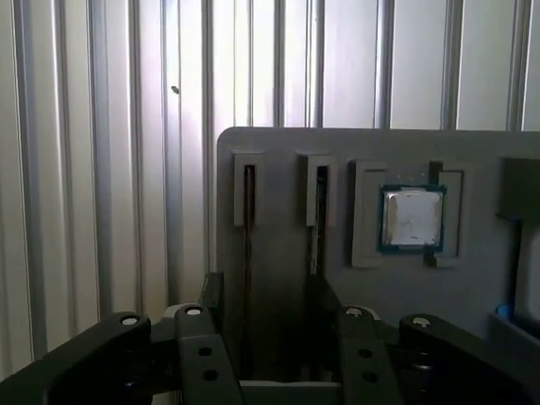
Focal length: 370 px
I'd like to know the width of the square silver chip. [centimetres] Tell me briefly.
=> The square silver chip is approximately 3.2 cm in width.
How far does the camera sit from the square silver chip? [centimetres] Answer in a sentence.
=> The camera depth at the square silver chip is 19.7 cm.
